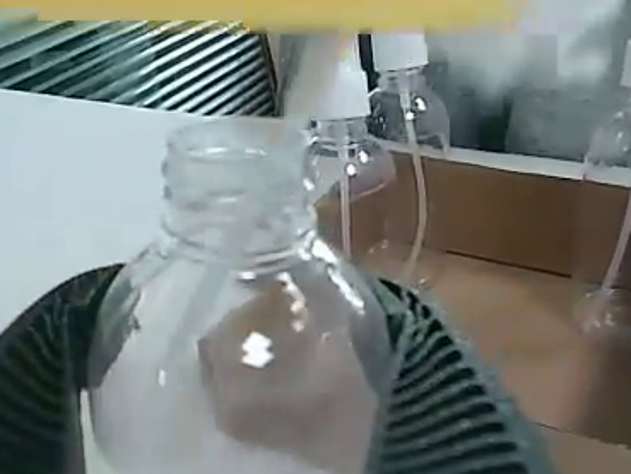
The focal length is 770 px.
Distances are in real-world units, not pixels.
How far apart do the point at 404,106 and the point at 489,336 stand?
0.113 m

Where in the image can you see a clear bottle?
(240, 259)

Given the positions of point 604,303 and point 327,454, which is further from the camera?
point 604,303

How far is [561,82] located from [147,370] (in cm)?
46.2

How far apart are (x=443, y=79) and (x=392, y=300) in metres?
0.444

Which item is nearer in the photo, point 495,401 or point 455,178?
point 495,401

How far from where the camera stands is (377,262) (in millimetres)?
409

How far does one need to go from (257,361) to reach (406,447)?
0.073 ft

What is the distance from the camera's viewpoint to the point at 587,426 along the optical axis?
32.2 centimetres

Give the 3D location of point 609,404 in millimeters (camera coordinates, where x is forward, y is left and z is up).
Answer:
(331, -118, -67)

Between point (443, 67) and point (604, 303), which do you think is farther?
point (443, 67)

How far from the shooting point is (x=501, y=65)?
52.2cm

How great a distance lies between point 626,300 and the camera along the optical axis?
1.177ft

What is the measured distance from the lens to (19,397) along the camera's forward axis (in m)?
0.094

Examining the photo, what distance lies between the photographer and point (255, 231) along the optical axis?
10.1 cm

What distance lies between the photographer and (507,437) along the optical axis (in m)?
0.093

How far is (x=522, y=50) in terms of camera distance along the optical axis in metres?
0.513

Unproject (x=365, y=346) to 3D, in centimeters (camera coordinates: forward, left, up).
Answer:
(10.9, -0.7, -1.5)
